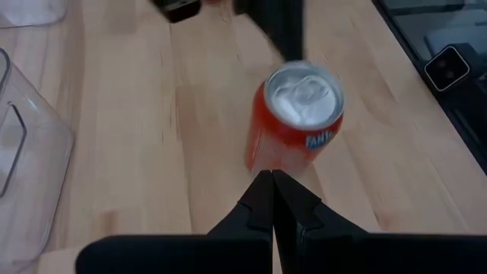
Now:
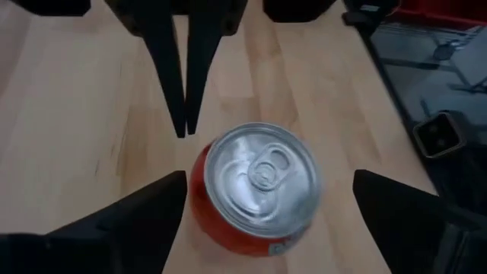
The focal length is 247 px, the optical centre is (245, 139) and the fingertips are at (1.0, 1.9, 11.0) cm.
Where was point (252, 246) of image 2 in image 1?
[296, 144]
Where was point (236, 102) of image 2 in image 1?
[260, 69]
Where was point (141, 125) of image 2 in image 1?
[187, 100]
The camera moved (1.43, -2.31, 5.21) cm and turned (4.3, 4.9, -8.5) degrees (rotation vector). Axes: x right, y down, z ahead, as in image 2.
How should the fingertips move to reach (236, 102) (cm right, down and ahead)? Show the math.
In image 1: (260, 69)
Lens distortion: small, but the shift is too small to rely on once the turn is undone
Depth ≈ 28.3 cm
Right of the camera = (x − centre x) × depth ÷ focal length = (236 − 245) × 28.3 ÷ 247 = -1.0 cm
Down from the camera = (y − centre y) × depth ÷ focal length = (102 − 139) × 28.3 ÷ 247 = -4.2 cm
Offset = (right, down, depth) − fingertips = (-1.0, -4.2, 28.3) − (1.0, 1.9, 11.0) = (-2.0, -6.1, 17.3) cm
Would closing now pinch that exact spot? no
